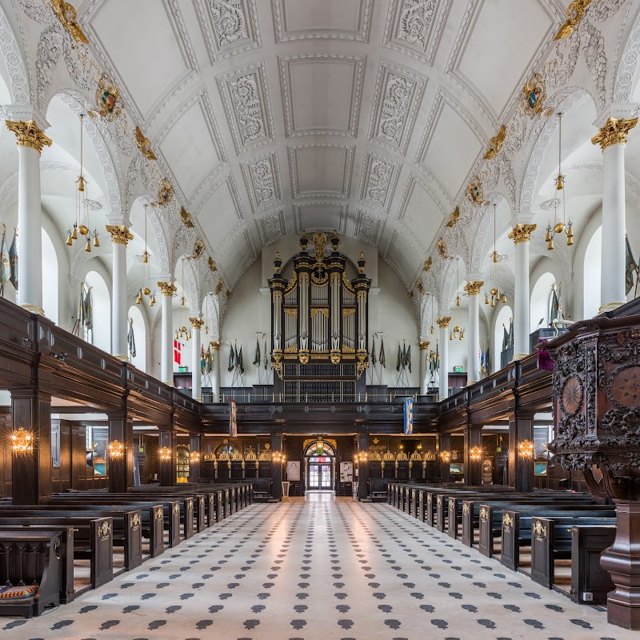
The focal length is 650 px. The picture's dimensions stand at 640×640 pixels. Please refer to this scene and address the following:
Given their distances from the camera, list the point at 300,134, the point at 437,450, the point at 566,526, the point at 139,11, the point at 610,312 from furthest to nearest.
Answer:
1. the point at 437,450
2. the point at 300,134
3. the point at 139,11
4. the point at 610,312
5. the point at 566,526

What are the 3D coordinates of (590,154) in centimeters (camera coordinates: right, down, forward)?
(744, -455, 1803)

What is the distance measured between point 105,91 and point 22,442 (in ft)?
26.0

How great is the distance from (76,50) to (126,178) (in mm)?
3981

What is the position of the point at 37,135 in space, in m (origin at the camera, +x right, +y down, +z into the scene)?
(-5.08, -3.31, 11.76)

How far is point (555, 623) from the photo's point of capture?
707 centimetres

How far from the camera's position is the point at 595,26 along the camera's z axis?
38.7ft

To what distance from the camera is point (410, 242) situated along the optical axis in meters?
28.2

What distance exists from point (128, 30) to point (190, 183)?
25.3 ft

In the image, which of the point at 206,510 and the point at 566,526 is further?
the point at 206,510

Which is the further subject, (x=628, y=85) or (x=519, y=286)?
(x=519, y=286)

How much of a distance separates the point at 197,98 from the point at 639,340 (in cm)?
1470

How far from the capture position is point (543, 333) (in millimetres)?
19531

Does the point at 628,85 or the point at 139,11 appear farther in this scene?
the point at 139,11

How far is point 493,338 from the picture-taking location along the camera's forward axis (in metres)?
31.8

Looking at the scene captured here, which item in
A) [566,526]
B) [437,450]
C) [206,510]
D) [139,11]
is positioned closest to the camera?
[566,526]

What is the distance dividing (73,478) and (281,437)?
7.99 metres

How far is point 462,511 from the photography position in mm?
13562

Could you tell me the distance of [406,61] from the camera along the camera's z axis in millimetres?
17609

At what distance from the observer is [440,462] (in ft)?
87.6

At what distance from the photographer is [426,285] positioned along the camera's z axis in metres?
28.8

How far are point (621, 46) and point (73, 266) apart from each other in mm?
18848

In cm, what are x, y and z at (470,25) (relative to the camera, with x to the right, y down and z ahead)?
(342, -669, 1486)
